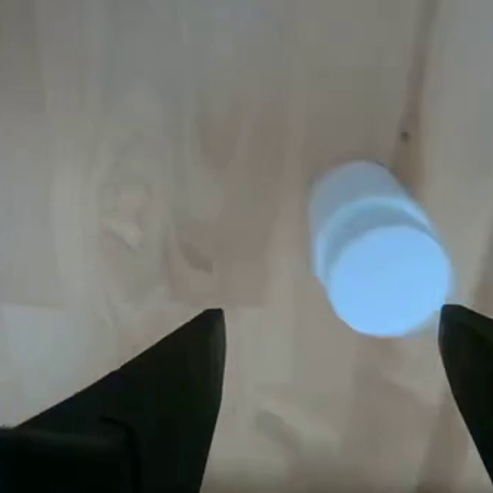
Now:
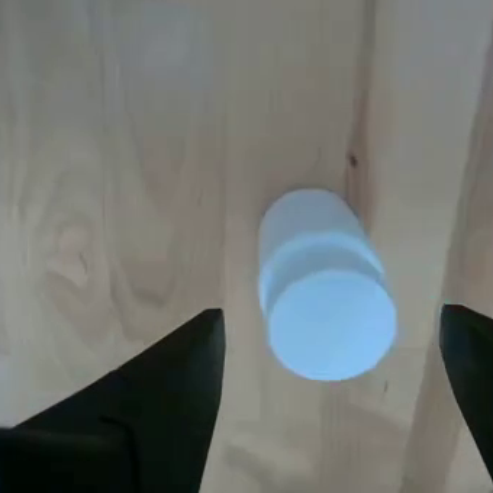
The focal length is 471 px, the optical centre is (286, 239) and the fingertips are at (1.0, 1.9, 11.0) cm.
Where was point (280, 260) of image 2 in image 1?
[335, 226]
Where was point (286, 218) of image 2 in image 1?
[338, 188]
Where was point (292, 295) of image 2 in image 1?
[350, 254]
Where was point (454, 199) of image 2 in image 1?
out of view
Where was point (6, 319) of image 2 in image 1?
[61, 274]
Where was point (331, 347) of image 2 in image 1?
[387, 301]
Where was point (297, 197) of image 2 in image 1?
[350, 169]
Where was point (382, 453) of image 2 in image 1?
[408, 428]
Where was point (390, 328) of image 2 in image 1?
[442, 283]
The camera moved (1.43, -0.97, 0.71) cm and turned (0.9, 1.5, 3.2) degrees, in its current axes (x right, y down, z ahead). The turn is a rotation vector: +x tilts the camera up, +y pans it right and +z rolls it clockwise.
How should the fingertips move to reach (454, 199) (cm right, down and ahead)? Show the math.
Match in image 1: out of view, so can't triangulate
Depth by eye ≈ 18.9 cm
Right of the camera = (x - centre x) · depth / focal length = (454 - 286) · 18.9 / 471 = 6.7 cm
Down from the camera = (y - centre y) · depth / focal length = (199 - 239) · 18.9 / 471 = -1.6 cm
From the fingertips = (right, down, depth) - fingertips = (6.7, -1.6, 18.9) - (1.0, 1.9, 11.0) = (5.7, -3.5, 7.9) cm
Between the fingers? no
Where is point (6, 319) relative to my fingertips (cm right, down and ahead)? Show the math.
Match in image 1: (61, 274)
Lens distortion: small
With the camera's turn undone = (61, 274) rotated by (-0.9, -1.5, -3.2) degrees = (48, 295)
Shift in x = 48 - 6 = 42 px
Pixels from centre = 48 - 286 = -238 px
Depth = (focal length · move right - pixels from centre · move ahead) / shift = (471 · 1.43 - (-238) · 0.71) / 42 = (673.53 - (-168.98)) / 42 = 842.51 / 42 = 20.1 cm
Right of the camera ≈ -12.1 cm
Down from the camera ≈ 3.5 cm
From the fingertips = (right, down, depth) - fingertips = (-12.1, 3.5, 20.1) - (1.0, 1.9, 11.0) = (-13.1, 1.6, 9.1) cm
Between the fingers? no
